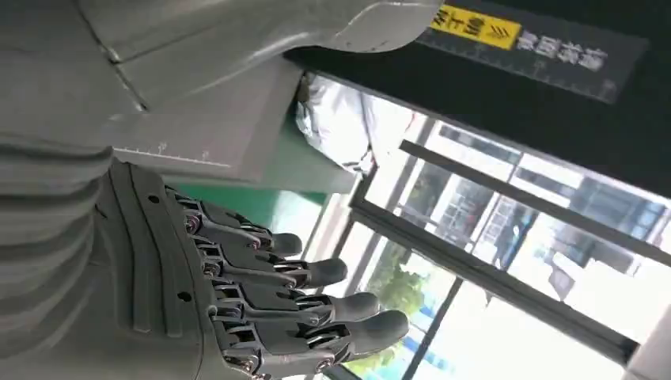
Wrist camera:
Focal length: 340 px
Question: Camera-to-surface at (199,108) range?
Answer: ~11.8 inches

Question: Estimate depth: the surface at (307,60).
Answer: ~13.9 inches

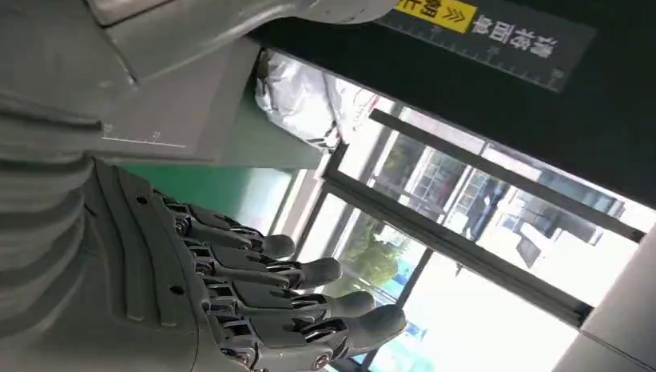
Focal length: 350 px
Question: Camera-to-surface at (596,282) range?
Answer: ~100.6 inches

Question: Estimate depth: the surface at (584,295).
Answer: ~101.6 inches

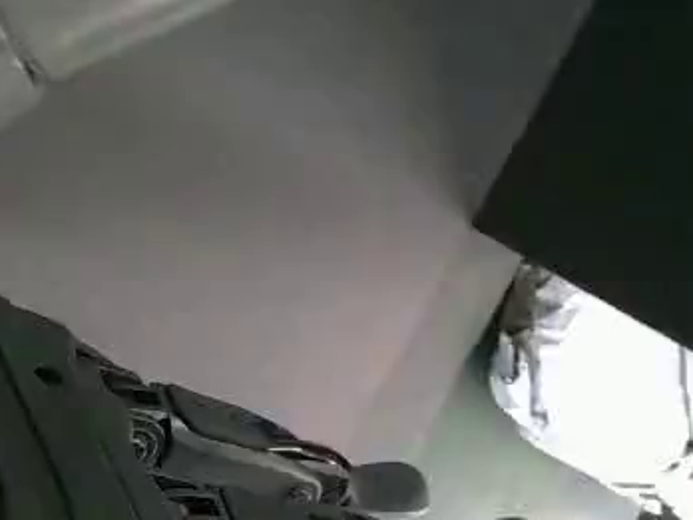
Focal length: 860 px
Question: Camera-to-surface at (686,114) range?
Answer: ~11.0 inches

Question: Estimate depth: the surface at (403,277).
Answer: ~12.4 inches

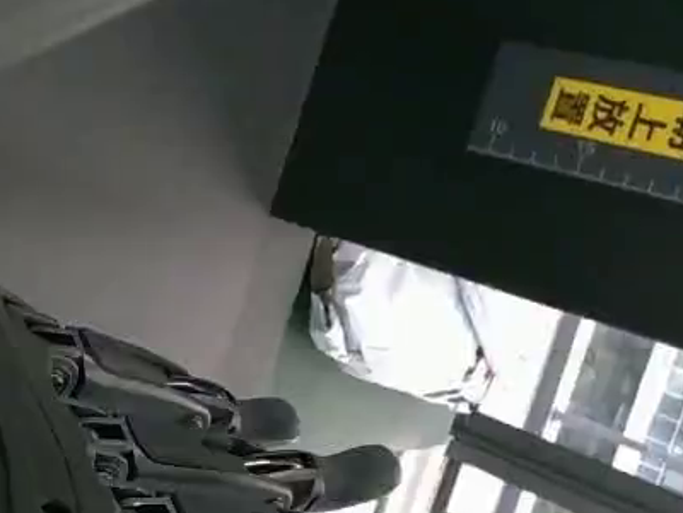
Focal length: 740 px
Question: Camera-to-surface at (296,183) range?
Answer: ~14.0 inches

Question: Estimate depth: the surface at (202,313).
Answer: ~13.3 inches

